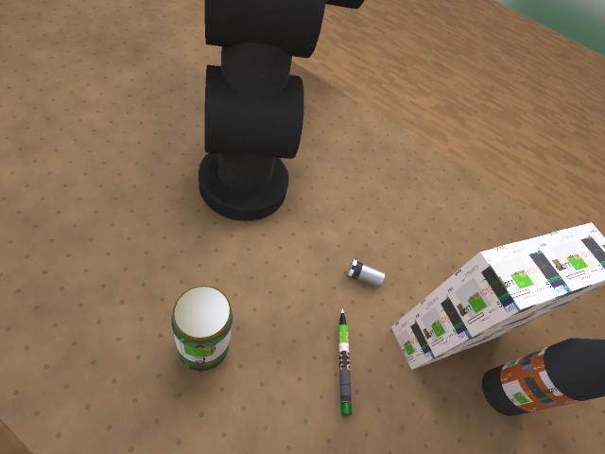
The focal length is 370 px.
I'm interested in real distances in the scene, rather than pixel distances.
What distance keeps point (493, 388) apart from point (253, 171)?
0.429 meters

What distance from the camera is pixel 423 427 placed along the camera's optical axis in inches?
17.99

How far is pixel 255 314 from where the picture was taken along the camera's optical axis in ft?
1.617

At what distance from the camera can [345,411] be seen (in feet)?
1.432

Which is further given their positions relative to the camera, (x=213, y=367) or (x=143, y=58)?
(x=143, y=58)

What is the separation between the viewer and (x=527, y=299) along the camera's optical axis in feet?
1.081

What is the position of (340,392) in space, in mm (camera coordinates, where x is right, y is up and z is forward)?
(47, -203, 452)

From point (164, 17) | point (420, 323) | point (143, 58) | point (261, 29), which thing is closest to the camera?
point (261, 29)

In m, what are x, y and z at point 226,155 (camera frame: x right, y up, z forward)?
(-0.104, 0.098, 0.508)

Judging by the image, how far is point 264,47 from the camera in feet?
1.305

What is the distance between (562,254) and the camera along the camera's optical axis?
370 millimetres

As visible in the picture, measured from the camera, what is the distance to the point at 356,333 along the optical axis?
507mm

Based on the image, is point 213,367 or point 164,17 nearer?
point 213,367

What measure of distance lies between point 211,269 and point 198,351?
0.163 metres

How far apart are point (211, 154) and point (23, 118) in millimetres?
309

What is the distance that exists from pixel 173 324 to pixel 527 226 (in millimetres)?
647

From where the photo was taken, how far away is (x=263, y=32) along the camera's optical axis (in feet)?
1.253
